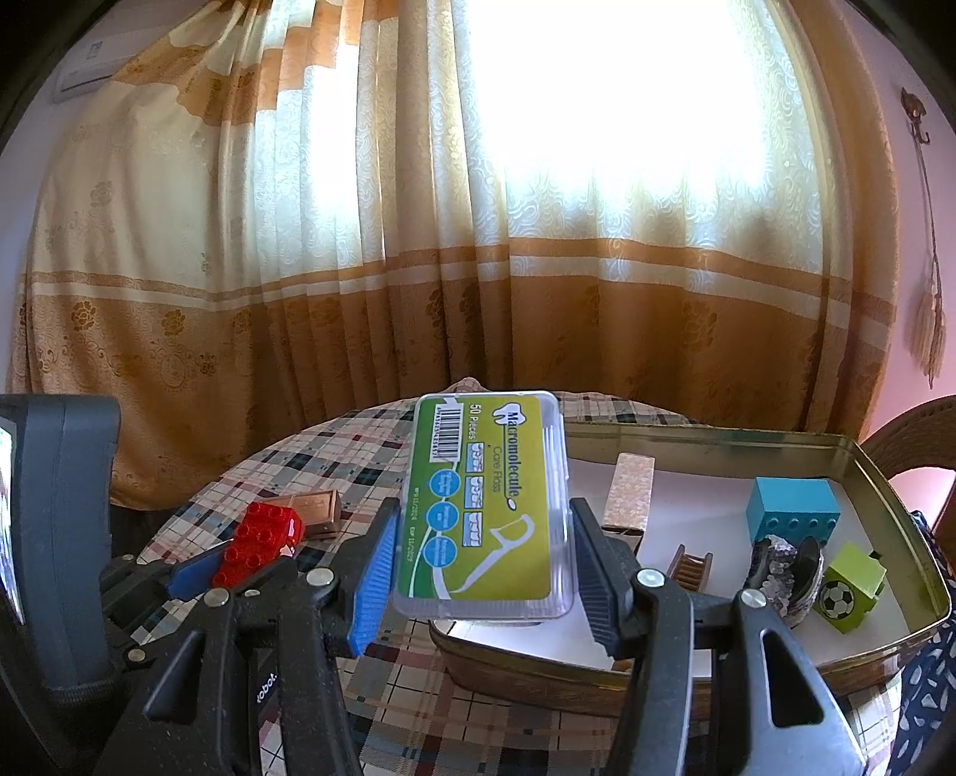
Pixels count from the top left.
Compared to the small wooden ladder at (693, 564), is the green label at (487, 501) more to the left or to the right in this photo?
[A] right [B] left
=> B
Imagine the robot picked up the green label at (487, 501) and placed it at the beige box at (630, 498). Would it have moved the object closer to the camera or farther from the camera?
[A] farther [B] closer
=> A
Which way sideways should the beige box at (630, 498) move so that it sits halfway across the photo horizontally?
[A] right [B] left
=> B
